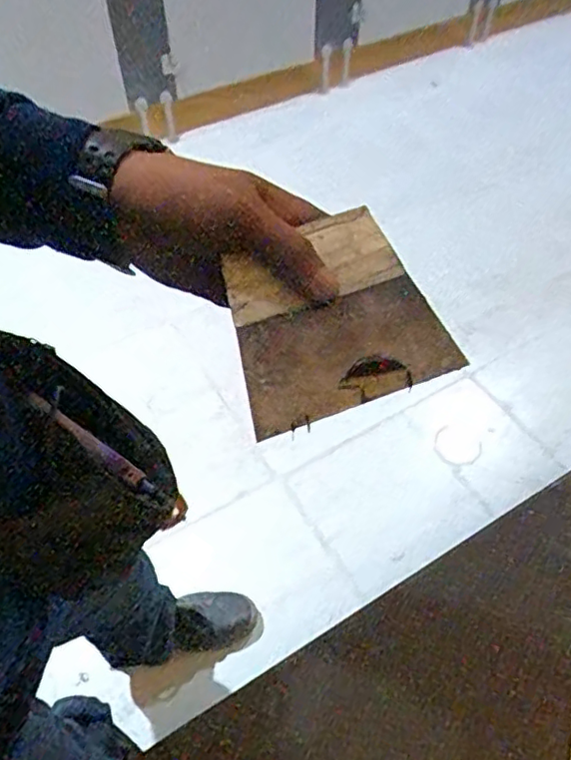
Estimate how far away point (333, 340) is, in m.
0.301
